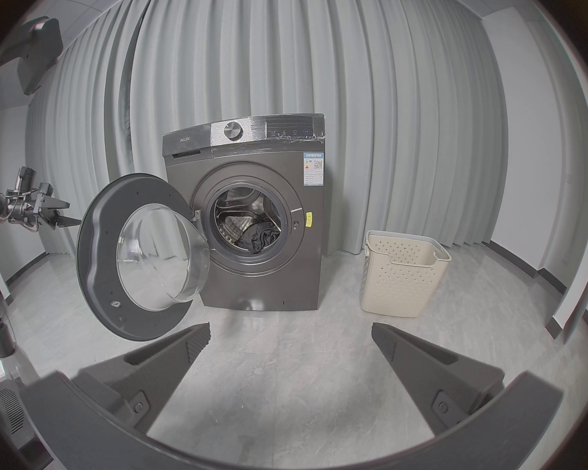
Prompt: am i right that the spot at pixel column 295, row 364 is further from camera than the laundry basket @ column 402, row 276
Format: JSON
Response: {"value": false}

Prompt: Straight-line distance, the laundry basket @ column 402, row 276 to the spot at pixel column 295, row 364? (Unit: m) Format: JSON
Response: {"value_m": 0.564}

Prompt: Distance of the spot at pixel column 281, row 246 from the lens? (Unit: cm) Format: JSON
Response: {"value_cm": 66.1}

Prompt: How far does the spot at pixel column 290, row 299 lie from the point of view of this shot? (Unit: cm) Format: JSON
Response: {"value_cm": 76.3}

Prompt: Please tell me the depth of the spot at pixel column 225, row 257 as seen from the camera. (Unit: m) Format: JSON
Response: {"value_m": 0.678}

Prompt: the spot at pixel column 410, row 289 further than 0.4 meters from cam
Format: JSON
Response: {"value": true}

